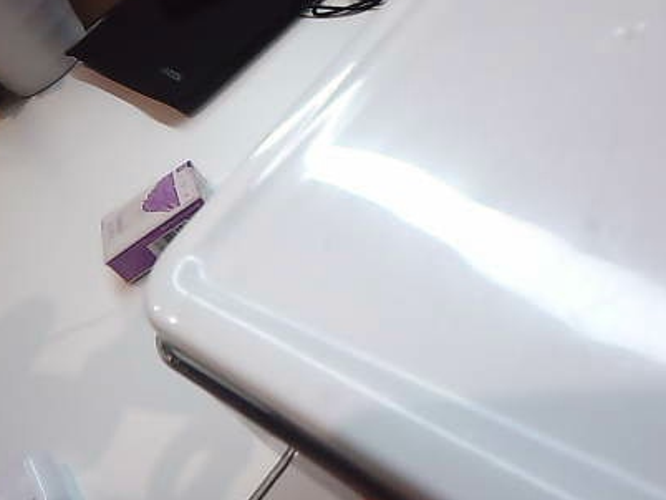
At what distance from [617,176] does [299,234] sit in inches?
2.13

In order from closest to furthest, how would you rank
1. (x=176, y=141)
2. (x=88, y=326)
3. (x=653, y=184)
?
(x=653, y=184), (x=88, y=326), (x=176, y=141)

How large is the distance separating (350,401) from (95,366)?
1.210 feet

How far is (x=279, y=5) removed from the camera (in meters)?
0.635

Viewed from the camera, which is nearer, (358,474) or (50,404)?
(358,474)

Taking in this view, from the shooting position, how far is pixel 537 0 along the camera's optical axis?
0.495 ft

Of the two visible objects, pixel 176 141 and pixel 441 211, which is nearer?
pixel 441 211

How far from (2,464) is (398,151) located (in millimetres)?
372

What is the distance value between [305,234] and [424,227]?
0.025 metres

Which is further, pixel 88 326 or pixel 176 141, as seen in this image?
pixel 176 141

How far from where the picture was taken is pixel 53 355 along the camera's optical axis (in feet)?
1.550

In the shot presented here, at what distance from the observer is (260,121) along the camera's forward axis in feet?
1.806

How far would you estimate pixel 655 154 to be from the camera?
4.28 inches

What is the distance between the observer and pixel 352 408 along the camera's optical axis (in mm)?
102

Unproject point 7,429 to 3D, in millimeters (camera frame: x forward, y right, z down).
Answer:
(440, -195, 108)

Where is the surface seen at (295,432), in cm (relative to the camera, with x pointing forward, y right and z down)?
(10.9, -0.5, 2.7)

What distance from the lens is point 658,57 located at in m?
0.123

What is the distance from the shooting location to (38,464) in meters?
0.370

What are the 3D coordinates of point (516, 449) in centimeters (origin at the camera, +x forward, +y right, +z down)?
(8.6, 2.1, 2.2)

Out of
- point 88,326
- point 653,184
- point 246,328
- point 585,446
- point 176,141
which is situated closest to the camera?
point 585,446

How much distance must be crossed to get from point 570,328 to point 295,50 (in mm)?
542

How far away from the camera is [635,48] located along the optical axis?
12.7 cm

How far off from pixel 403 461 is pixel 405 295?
0.027 m
